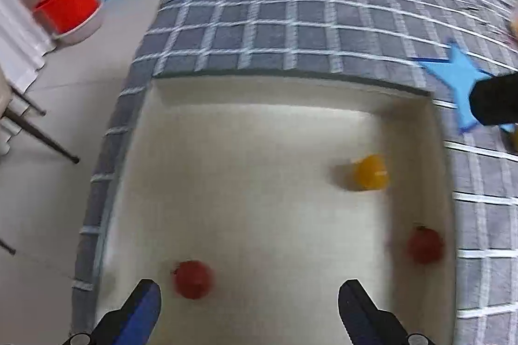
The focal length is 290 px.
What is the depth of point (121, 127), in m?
0.21
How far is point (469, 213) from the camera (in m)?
0.16
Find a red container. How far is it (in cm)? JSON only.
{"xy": [69, 4], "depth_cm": 87.3}
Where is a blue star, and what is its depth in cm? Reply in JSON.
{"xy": [458, 73], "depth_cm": 19.6}
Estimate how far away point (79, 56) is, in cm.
103.8
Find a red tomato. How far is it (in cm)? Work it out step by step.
Position in the image: (193, 276)
Opposite edges: (190, 260), (196, 299)
Size in pixels = √((196 − 190)² + (299 − 260)²) = 39 px
Real size ≈ 2.2 cm
Distance = focal length × real size ÷ size in pixels = 290 × 2.2 ÷ 39 = 16.4 cm
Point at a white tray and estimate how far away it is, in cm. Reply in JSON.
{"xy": [234, 172], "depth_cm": 18.6}
